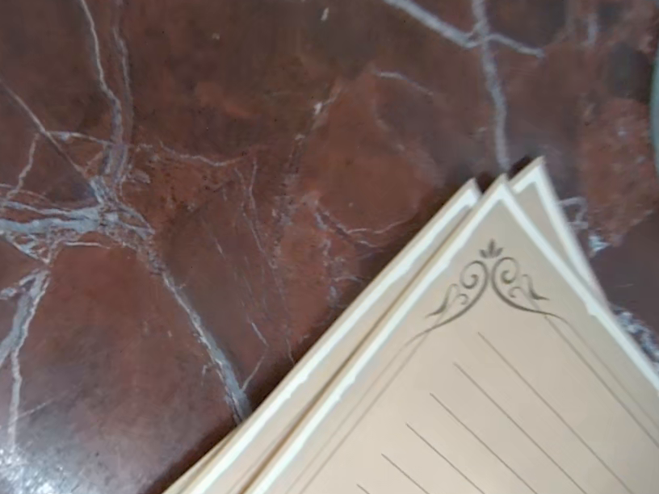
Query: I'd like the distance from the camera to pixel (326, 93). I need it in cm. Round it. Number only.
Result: 15
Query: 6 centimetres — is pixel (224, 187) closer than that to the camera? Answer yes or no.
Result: no
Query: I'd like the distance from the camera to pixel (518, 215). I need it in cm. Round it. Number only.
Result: 18
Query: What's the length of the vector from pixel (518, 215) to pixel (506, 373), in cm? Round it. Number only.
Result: 5
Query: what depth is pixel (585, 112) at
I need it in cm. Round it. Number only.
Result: 19
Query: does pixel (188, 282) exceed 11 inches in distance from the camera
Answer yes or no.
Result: no
